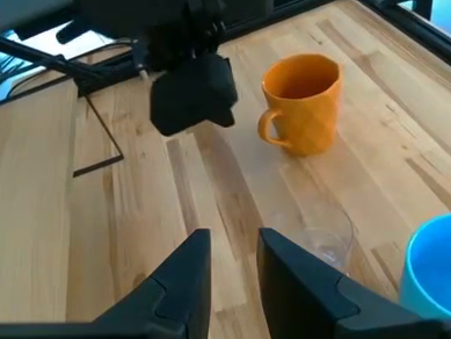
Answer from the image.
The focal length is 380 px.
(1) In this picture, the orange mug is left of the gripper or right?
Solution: right
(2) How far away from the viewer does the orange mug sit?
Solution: about 46.0 centimeters
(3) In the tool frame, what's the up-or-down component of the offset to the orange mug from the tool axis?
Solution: up: 0.7 centimeters
